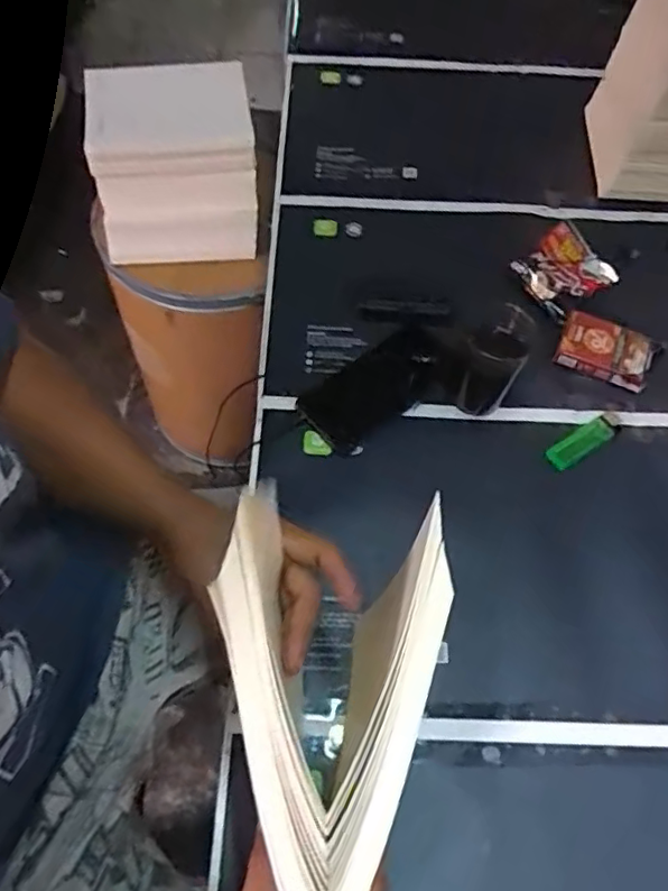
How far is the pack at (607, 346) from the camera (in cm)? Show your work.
Edges: (560, 335), (650, 369)
Real size ≈ 9.7 cm
Apparent size = √((650 - 560)² + (369 - 335)²) = 96 px
Focal length ≈ 650 px
Distance = focal length × real size / apparent size = 650 × 9.7 / 96 = 65.7 cm
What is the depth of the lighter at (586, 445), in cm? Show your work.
Edges: (549, 464), (617, 416)
Real size ≈ 7.8 cm
Apparent size = √((617 - 549)² + (464 - 416)²) = 83 px
Distance = focal length × real size / apparent size = 650 × 7.8 / 83 = 61.1 cm
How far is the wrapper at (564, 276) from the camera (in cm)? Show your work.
Edges: (556, 223), (611, 287)
Real size ≈ 9.1 cm
Apparent size = √((611 - 556)² + (287 - 223)²) = 84 px
Distance = focal length × real size / apparent size = 650 × 9.1 / 84 = 70.4 cm
